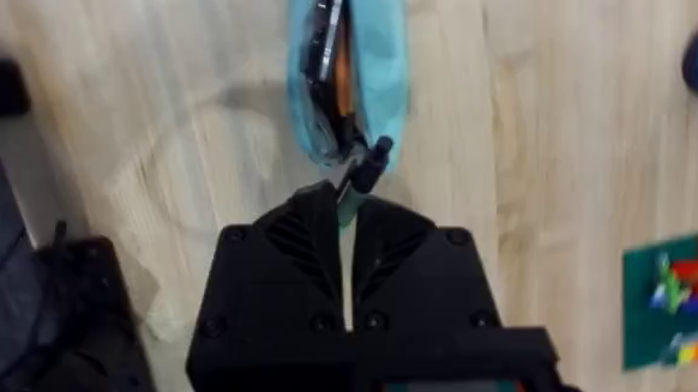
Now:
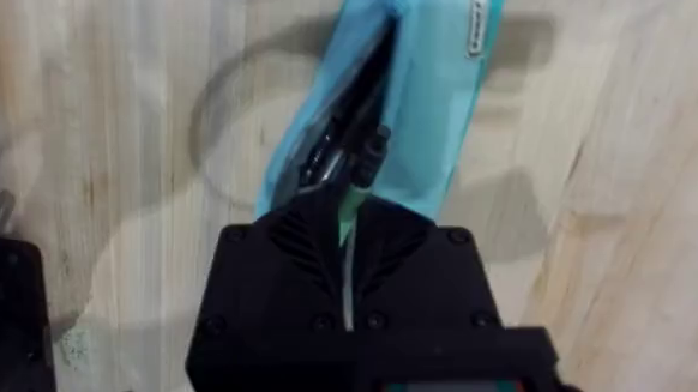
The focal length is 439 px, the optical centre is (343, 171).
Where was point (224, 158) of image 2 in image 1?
[240, 108]
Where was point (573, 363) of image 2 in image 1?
[542, 181]
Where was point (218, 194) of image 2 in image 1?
[244, 139]
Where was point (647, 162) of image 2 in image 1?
[529, 11]
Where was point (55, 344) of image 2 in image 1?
[141, 325]
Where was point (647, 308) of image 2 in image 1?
[573, 118]
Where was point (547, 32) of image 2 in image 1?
out of view
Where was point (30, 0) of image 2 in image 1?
[61, 31]
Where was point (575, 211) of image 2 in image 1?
[498, 62]
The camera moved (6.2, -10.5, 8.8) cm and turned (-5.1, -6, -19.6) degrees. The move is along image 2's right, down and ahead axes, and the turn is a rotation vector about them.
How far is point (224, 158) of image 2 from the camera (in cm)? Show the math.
In image 1: (240, 108)
Lens distortion: small
Without the rotation = (240, 108) rotated by (5.1, 6, 19.6) degrees = (319, 46)
Disparity in y = 46 - 158 = -112 px
Pixels from centre = 46 - 171 = -125 px
Depth = (focal length * move down - pixels from centre * move ahead) / disparity = (439 * (-10.5) - (-125) * 8.8) / (-112) = (-4609.5 - (-1100)) / (-112) = -3509.5 / (-112) = 31.3 cm
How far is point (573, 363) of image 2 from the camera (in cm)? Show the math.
In image 1: (542, 181)
Lens distortion: small
Without the rotation = (542, 181) rotated by (5.1, 6, 19.6) degrees = (589, 220)
Disparity in y = 220 - 363 = -143 px
Pixels from centre = 220 - 171 = 49 px
Depth = (focal length * move down - pixels from centre * move ahead) / disparity = (439 * (-10.5) - 49 * 8.8) / (-143) = (-4609.5 - 431.2) / (-143) = -5040.7 / (-143) = 35.2 cm
